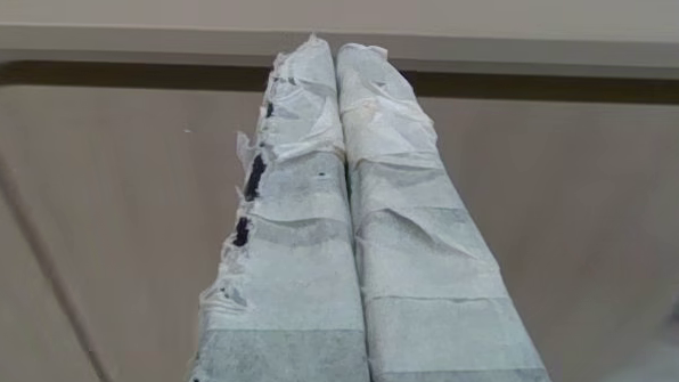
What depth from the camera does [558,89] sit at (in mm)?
322

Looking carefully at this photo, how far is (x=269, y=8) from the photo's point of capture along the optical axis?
0.999 feet

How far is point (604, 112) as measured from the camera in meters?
0.330

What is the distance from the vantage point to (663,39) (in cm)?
30.8

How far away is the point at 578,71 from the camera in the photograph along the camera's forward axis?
0.314 metres

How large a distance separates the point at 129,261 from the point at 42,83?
159mm

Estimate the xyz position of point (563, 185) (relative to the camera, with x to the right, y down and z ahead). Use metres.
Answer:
(0.109, -0.004, 0.376)

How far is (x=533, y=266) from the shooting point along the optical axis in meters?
0.442

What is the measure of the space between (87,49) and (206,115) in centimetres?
6.1

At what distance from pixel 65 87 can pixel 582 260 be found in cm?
29.7

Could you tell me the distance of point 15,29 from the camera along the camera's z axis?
28.9cm

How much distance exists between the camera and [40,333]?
53.0 centimetres

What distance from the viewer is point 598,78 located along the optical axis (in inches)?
12.69

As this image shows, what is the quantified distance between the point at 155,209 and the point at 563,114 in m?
0.210

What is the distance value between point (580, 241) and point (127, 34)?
26.7 cm

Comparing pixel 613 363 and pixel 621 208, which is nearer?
pixel 621 208

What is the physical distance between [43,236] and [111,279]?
60 millimetres

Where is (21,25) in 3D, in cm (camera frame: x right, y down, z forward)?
(-13.2, -6.8, 28.9)

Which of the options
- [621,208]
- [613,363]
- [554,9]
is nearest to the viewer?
[554,9]

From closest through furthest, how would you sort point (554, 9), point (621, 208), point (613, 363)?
point (554, 9) → point (621, 208) → point (613, 363)

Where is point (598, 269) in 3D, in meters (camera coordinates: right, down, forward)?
(0.148, 0.044, 0.447)
